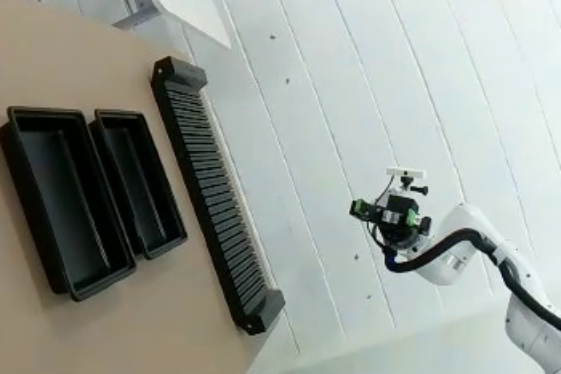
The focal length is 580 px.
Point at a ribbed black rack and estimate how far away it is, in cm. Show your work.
Location: (254, 304)
Endpoints: (170, 58), (265, 329)
Size in pixels = sqrt((265 - 170)^2 + (329 - 58)^2) = 287 px
Real size: about 46.8 cm
Depth = focal length * real size / size in pixels = 580 * 46.8 / 287 = 94.6 cm
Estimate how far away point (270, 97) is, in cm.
204.1
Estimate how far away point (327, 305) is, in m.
2.11
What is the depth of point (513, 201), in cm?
184.3
